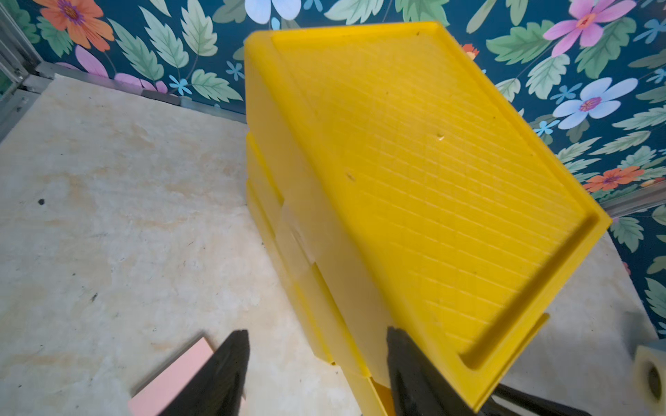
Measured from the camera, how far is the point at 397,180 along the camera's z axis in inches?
5.09

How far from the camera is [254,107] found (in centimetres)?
16.0

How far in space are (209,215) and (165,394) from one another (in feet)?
0.608

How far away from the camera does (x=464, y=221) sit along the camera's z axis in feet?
0.431

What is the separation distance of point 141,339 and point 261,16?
372 millimetres

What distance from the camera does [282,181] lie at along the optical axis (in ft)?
0.533

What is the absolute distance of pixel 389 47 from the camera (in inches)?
6.91

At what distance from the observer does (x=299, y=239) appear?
173 millimetres

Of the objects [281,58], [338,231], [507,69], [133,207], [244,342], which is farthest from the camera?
[507,69]

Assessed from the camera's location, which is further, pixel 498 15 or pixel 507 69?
pixel 507 69

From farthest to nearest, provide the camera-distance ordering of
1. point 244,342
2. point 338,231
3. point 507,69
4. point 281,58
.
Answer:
point 507,69, point 281,58, point 338,231, point 244,342

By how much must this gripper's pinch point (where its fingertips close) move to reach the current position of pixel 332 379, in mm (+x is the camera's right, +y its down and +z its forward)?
(13, 140, 183)

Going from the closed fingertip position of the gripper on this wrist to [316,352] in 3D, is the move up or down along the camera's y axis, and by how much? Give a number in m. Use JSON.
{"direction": "down", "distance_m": 0.099}

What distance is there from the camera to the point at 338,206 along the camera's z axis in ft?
0.366

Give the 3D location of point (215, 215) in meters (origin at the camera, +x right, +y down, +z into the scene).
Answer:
(-0.144, 0.008, 0.317)

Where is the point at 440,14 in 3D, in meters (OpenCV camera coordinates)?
(0.142, -0.218, 0.277)

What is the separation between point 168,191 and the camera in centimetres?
31.2

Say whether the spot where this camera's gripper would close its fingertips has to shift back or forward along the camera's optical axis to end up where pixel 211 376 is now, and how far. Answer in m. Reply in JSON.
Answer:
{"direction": "back", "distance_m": 0.027}

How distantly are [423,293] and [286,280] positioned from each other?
0.184m

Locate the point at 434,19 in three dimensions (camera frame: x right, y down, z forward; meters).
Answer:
(0.137, -0.216, 0.281)

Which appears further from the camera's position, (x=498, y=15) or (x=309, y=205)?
(x=498, y=15)

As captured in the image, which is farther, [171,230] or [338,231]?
[171,230]

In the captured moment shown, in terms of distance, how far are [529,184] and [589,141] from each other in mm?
434

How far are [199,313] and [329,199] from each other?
240mm

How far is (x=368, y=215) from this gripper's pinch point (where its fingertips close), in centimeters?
5.5

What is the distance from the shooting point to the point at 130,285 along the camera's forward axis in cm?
26.0

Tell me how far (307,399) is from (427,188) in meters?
0.262
